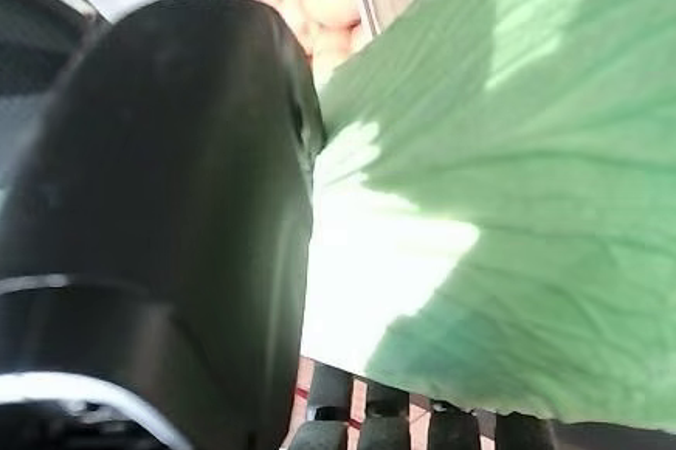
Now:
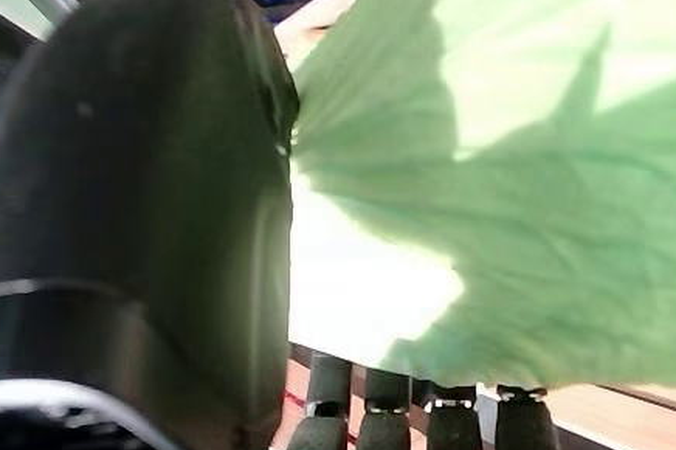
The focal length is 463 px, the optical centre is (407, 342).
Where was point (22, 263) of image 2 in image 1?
on the gripper
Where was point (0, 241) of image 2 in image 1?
on the gripper
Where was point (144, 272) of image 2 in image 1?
on the gripper
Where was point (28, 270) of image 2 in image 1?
on the gripper
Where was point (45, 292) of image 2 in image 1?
on the gripper
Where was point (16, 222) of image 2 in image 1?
on the gripper
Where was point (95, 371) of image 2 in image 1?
on the gripper
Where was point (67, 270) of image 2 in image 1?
on the gripper
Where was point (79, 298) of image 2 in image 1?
on the gripper
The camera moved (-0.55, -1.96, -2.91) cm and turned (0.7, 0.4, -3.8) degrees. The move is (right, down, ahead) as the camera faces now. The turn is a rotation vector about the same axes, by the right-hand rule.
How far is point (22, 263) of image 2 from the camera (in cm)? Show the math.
Match in image 1: it moves with the camera, so can't triangulate
Depth by eye ≈ 4.7 cm
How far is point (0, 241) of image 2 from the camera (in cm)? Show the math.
Match in image 1: it moves with the camera, so can't triangulate
Depth by eye ≈ 4.8 cm
